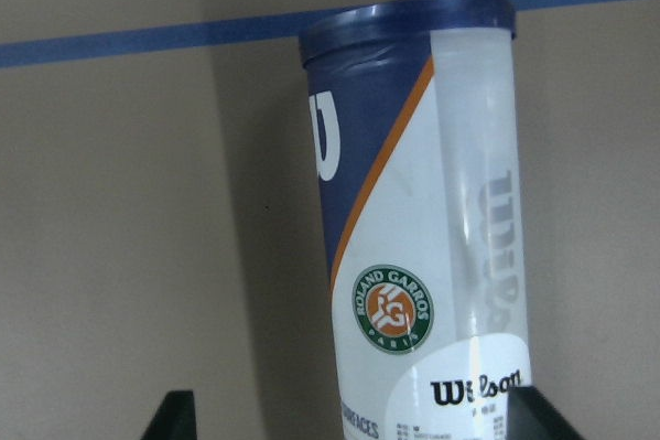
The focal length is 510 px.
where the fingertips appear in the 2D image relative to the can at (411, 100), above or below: below
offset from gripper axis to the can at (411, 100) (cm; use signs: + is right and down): 2.0, -9.3
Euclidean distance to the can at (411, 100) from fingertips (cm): 9.6
